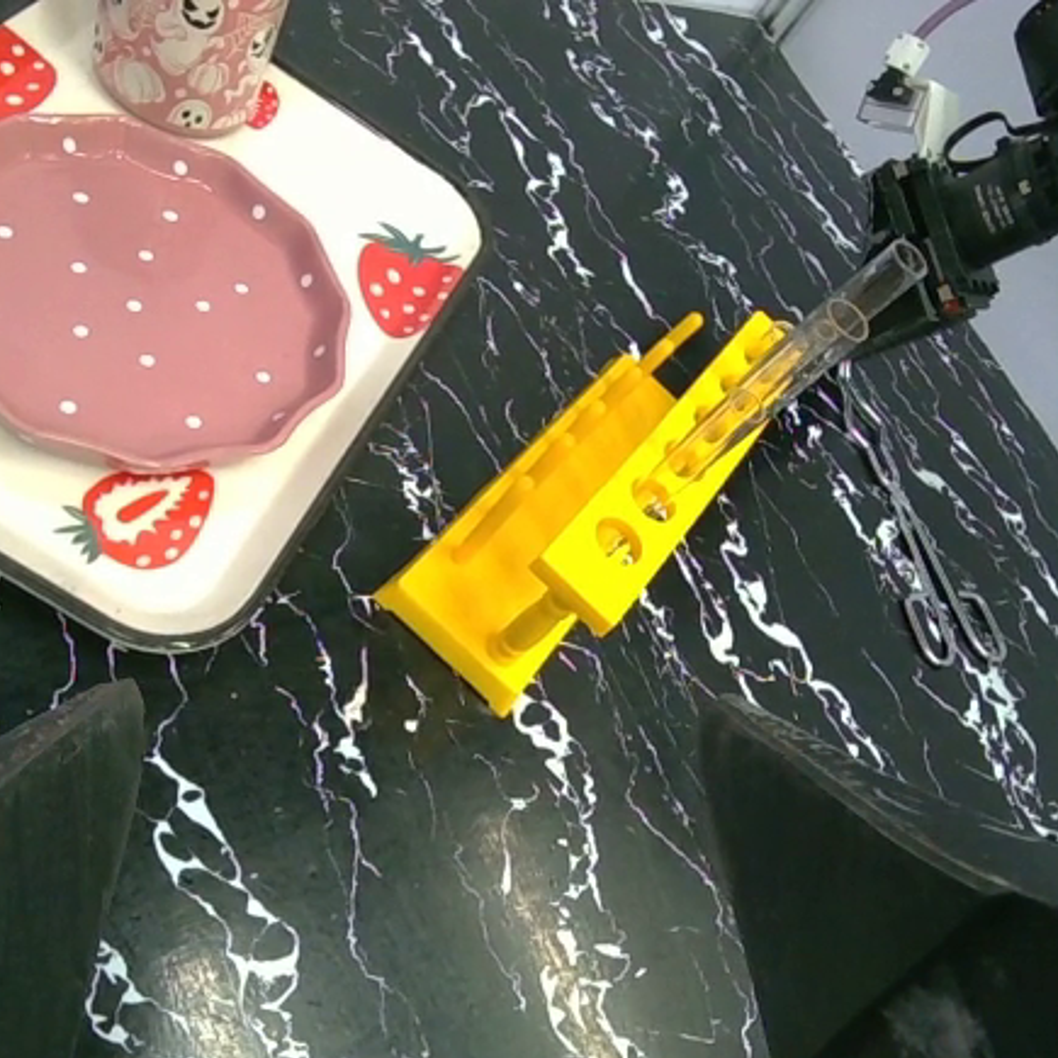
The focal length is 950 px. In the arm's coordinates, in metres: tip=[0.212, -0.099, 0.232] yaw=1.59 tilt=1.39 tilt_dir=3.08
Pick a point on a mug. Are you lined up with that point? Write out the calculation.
Mug: at (181, 62)
Going straight down, the gripper lands at: (171, 933)
Offset right in the picture: about -0.061 m
Offset up in the picture: about 0.387 m
Picture right, in the arm's axes = (cos(yaw), sin(yaw)) = (cos(1.59), sin(1.59)) = (-0.019, 1.000)
Picture up, in the arm's axes = (-sin(yaw), cos(yaw)) = (-1.000, -0.019)
Move = offset right * picture right + offset up * picture up = -0.061 * (-0.019, 1.000) + 0.387 * (-1.000, -0.019) = (-0.386, -0.068) m
Goal = tip + move = (0.212, -0.099) + (-0.386, -0.068) = (-0.174, -0.167) m
Length of the move = sqrt((-0.386)^2 + (-0.068)^2) = 0.392 m
Lined up (within 0.02 m)? 0.392 >= 0.02, so no
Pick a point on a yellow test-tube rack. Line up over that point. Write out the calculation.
Yellow test-tube rack: at (570, 533)
Going straight down, the gripper lands at: (171, 933)
Offset right in the picture: about 0.115 m
Offset up in the picture: about 0.142 m
Picture right, in the arm's axes = (cos(yaw), sin(yaw)) = (cos(1.59), sin(1.59)) = (-0.019, 1.000)
Picture up, in the arm's axes = (-sin(yaw), cos(yaw)) = (-1.000, -0.019)
Move = offset right * picture right + offset up * picture up = 0.115 * (-0.019, 1.000) + 0.142 * (-1.000, -0.019) = (-0.144, 0.112) m
Goal = tip + move = (0.212, -0.099) + (-0.144, 0.112) = (0.068, 0.013) m
Length of the move = sqrt((-0.144)^2 + 0.112^2) = 0.182 m
Lined up already (within 0.02 m)? 0.182 >= 0.02, so no
